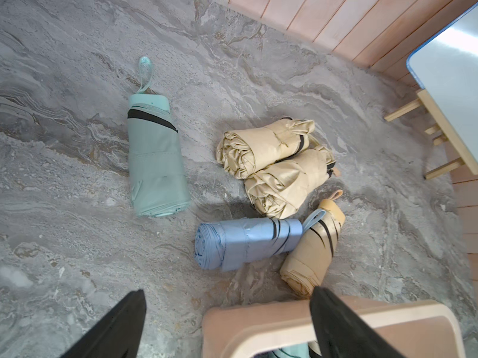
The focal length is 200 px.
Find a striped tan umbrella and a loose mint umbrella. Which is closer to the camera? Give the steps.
Striped tan umbrella: at (311, 251), depth ≈ 29.4 cm
Loose mint umbrella: at (154, 161), depth ≈ 24.7 cm
Depths: 24.7 < 29.4
Closer to the camera: loose mint umbrella
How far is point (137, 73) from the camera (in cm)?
30.1
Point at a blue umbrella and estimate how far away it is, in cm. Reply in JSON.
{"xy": [244, 243], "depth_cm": 25.0}
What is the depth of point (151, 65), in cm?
30.9
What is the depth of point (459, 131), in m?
0.430
